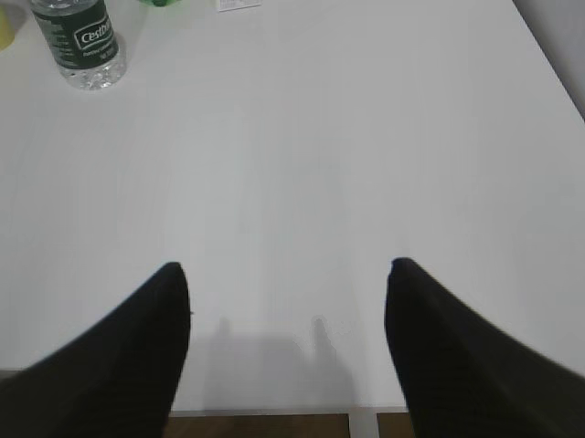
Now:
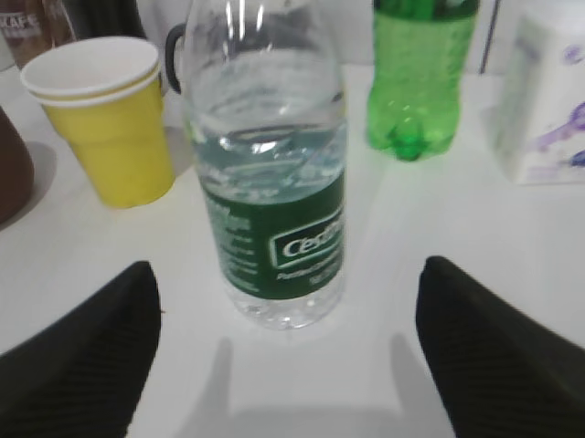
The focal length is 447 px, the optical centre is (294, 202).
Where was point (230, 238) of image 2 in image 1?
[55, 37]
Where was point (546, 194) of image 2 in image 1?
[230, 15]
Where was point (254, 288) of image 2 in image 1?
[74, 64]
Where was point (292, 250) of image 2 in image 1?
[85, 39]
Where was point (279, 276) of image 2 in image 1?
[84, 54]
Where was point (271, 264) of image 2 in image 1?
[78, 47]
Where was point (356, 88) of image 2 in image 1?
out of view
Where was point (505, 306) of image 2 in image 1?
on the gripper
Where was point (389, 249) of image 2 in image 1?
[149, 50]
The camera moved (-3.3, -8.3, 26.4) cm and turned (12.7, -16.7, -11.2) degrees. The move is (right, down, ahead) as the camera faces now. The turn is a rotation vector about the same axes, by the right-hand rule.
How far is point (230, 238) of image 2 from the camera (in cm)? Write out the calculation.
Same point in image 1: (55, 37)
Lens distortion: small
Without the rotation = (55, 37) rotated by (-12.7, 16.7, 11.2) degrees = (233, 127)
Disparity in y = 127 - 238 = -111 px
Pixels from centre = 127 - 202 = -75 px
Depth = (focal length × move down - pixels from centre × move ahead) / disparity = (447 × (-8.3) - (-75) × 26.4) / (-111) = (-3710.1 - (-1980)) / (-111) = -1730.1 / (-111) = 15.6 cm
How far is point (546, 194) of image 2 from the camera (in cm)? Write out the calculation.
Same point in image 1: (230, 15)
Lens distortion: small
Without the rotation = (230, 15) rotated by (-12.7, 16.7, 11.2) degrees = (387, 126)
Disparity in x = 387 - 546 = -159 px
Pixels from centre = 387 - 294 = 93 px
Depth = (focal length × move right - pixels from centre × move ahead) / disparity = (447 × (-3.3) - 93 × 26.4) / (-159) = (-1475.1 - 2455.2) / (-159) = -3930.3 / (-159) = 24.7 cm
